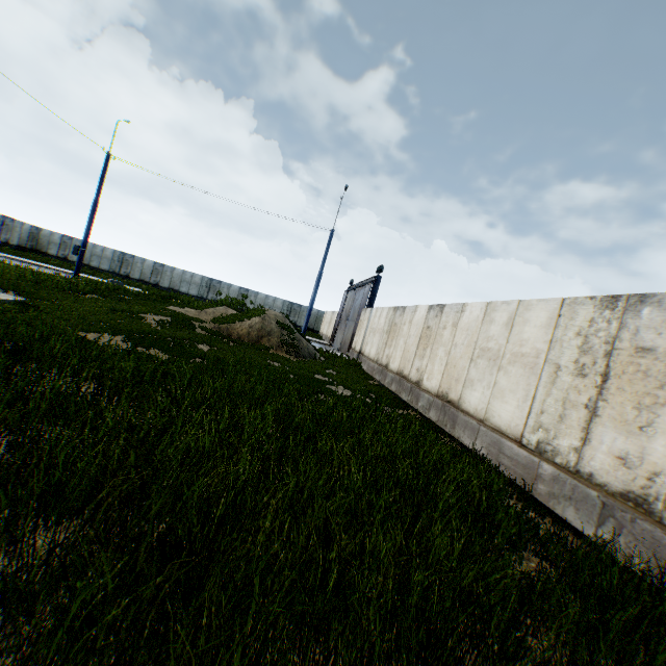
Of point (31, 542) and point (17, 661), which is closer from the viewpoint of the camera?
point (17, 661)

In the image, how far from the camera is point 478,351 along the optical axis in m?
8.63

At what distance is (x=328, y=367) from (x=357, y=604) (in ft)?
43.3

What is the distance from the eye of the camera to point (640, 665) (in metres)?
2.57

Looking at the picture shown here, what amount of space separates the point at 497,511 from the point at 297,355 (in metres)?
12.6

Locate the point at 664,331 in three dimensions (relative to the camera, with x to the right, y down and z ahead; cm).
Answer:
(455, -2, 457)

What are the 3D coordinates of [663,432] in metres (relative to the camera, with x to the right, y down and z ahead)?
(4.22, 1.27, 4.25)

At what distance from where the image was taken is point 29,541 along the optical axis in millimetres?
2117

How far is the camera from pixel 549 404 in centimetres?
604

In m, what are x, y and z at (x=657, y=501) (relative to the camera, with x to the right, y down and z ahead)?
(4.01, 2.08, 4.12)

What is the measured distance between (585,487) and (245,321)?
14.0 m

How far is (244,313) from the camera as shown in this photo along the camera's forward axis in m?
16.7

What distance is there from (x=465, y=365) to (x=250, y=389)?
567cm

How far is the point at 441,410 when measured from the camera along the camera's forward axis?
9469 mm

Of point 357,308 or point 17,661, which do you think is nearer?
point 17,661

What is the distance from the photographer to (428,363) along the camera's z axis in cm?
1119

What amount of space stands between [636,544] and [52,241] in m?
54.9

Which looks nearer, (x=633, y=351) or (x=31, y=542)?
(x=31, y=542)

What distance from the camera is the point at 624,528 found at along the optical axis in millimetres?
4336

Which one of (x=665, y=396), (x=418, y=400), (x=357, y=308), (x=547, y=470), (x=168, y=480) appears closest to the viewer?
(x=168, y=480)

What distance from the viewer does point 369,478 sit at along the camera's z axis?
3957mm

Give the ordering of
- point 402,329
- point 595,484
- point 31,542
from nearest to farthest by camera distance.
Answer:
point 31,542 < point 595,484 < point 402,329

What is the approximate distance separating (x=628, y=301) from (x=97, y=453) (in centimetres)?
724
